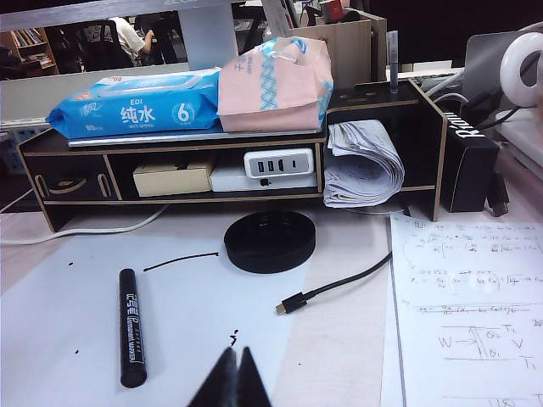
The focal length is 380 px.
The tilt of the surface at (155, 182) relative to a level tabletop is 89°.
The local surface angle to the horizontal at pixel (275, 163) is 83°.
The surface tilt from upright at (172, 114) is 7°.
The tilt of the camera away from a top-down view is 62°.
